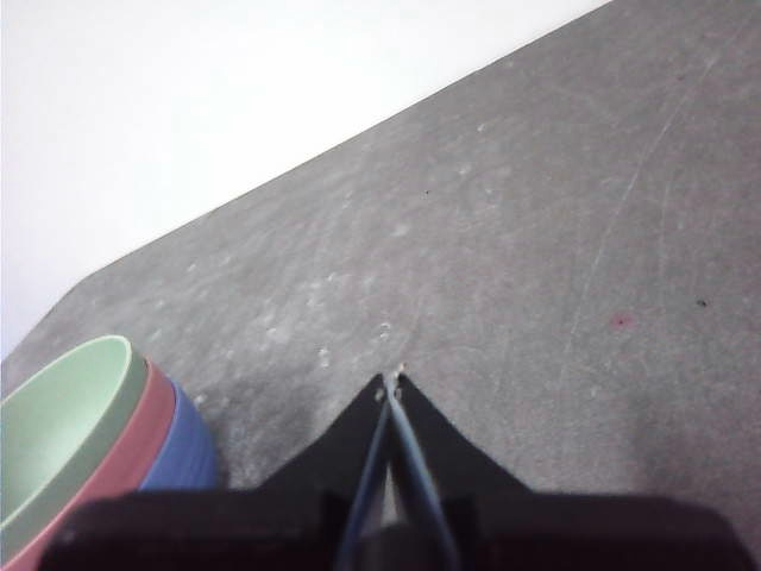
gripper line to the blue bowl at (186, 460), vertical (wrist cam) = 11.1 cm down
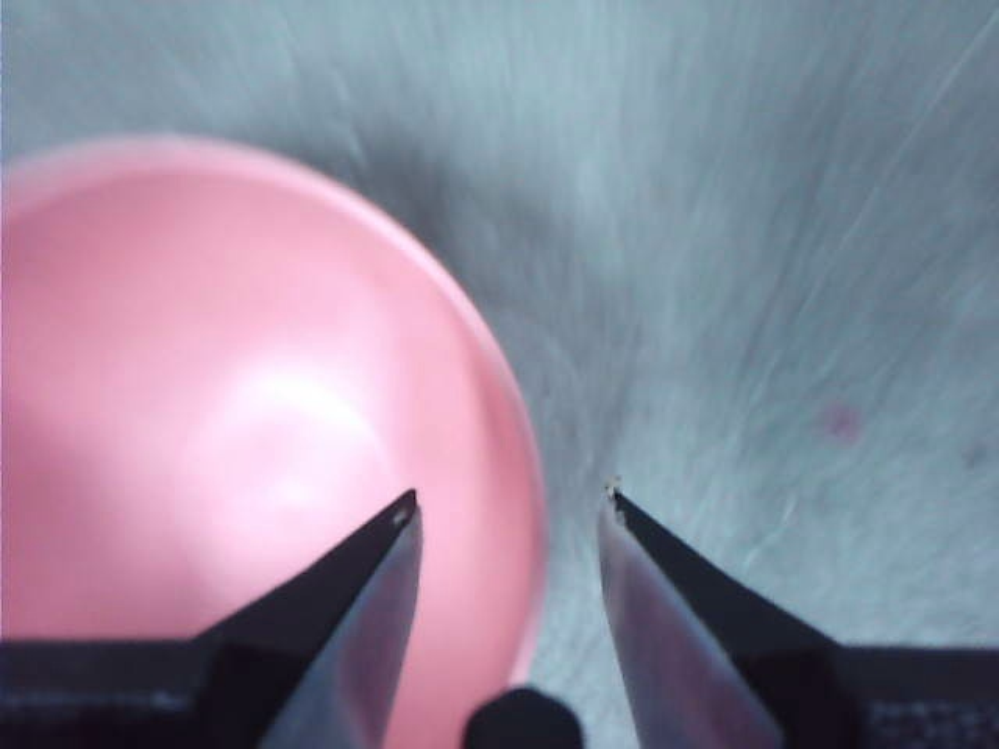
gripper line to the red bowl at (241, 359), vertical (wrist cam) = 0.4 cm up
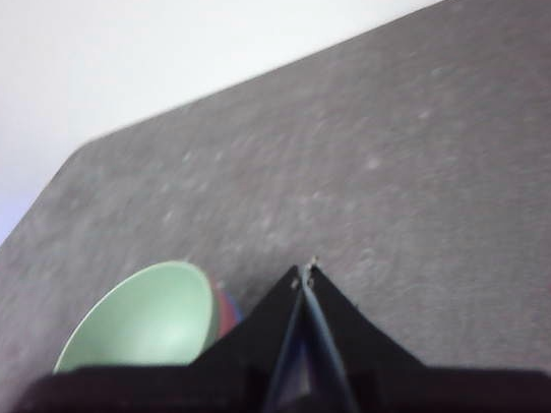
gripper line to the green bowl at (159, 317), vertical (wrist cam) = 18.7 cm down
